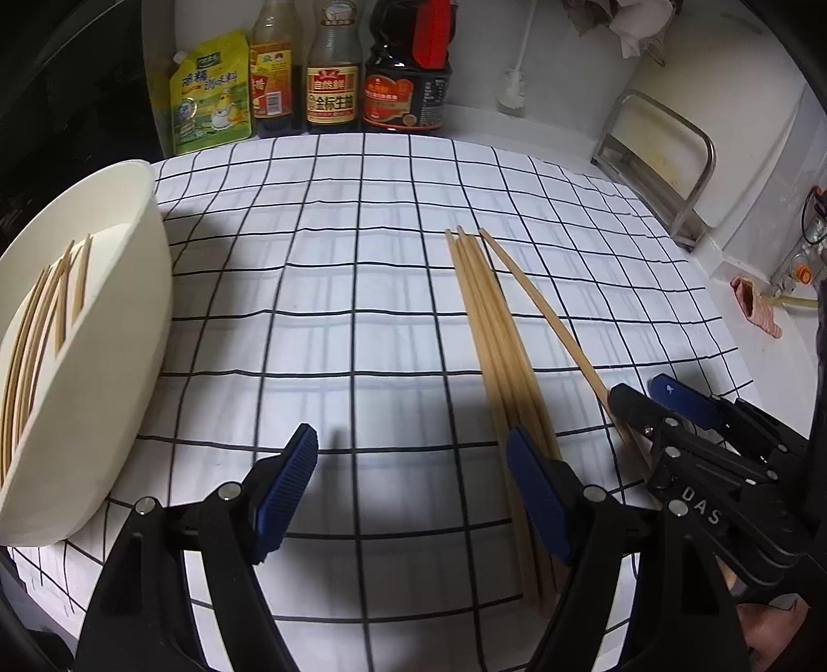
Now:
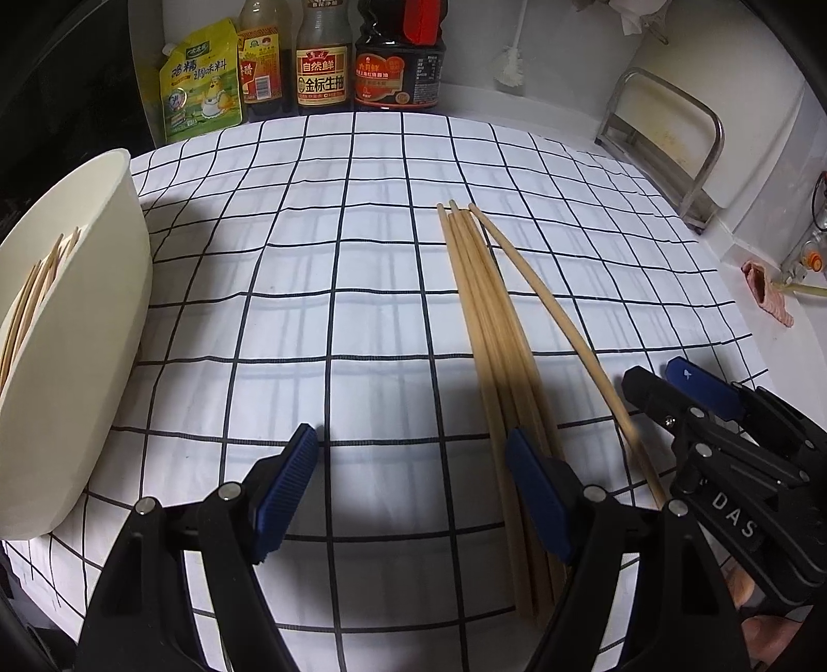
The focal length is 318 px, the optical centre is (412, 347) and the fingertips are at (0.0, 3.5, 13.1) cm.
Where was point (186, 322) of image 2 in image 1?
[210, 336]
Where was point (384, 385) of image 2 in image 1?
[403, 399]
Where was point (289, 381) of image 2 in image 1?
[316, 394]
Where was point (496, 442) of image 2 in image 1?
[504, 449]
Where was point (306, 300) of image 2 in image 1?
[329, 319]
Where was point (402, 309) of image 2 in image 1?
[417, 329]
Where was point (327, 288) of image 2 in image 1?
[348, 309]
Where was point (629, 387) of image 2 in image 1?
[614, 402]
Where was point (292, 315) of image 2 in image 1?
[316, 333]
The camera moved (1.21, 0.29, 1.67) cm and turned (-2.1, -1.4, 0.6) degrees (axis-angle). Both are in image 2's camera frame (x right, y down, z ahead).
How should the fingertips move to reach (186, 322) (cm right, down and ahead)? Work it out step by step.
Same point in image 1: (210, 336)
Lens distortion: too large to triangulate
Depth: about 14.3 cm
Right of the camera: about -12.5 cm
Down from the camera: about -1.4 cm
From the fingertips = (right, down, depth) - fingertips = (-12.5, -1.4, 14.3) - (0.0, 3.5, 13.1) = (-12.5, -4.9, 1.2) cm
Is that point where the fingertips would close? no
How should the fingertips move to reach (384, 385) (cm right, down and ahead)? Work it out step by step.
Same point in image 1: (403, 399)
Lens distortion: small
With the camera's turn undone = (403, 399) rotated by (2.1, 1.4, -0.6) degrees = (411, 387)
Disparity in x = 411 - 384 = 27 px
Pixels from centre = 411 - 412 = -1 px
Depth = (focal length * move right - pixels from centre * move ahead) / disparity = (318 * 1.21 - (-1) * 1.67) / 27 = (384.78 - (-1.67)) / 27 = 386.45 / 27 = 14.3 cm
Right of the camera = (x - centre x) * depth / focal length = (384 - 412) * 14.3 / 318 = -1.3 cm
Down from the camera = (y - centre y) * depth / focal length = (385 - 347) * 14.3 / 318 = 1.7 cm
From the fingertips = (right, down, depth) - fingertips = (-1.3, 1.7, 14.3) - (0.0, 3.5, 13.1) = (-1.3, -1.8, 1.2) cm
Is that point where the fingertips would close? no
